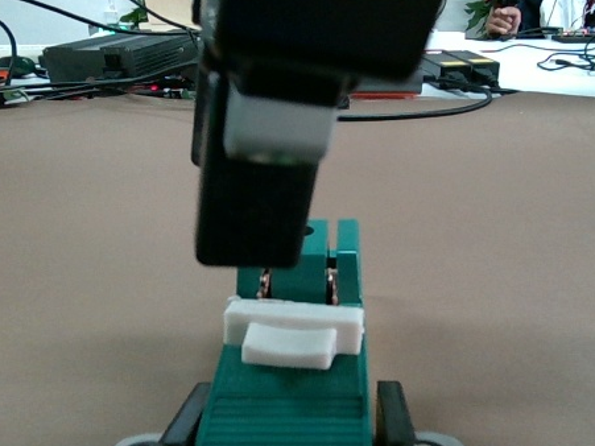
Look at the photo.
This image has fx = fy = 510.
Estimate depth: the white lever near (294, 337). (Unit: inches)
5.4 in.
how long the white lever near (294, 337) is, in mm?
37 mm.
